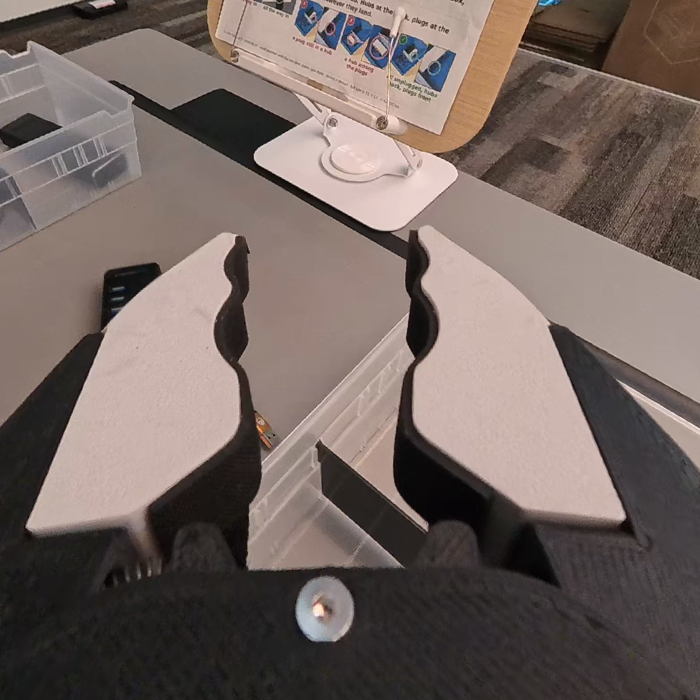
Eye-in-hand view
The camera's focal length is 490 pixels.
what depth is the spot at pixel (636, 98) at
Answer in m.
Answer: 2.19
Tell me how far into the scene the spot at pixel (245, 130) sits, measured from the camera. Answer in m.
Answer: 0.62
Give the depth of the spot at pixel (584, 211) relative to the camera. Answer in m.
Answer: 1.69
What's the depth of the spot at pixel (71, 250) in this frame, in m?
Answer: 0.48
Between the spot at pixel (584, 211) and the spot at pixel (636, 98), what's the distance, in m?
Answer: 1.01
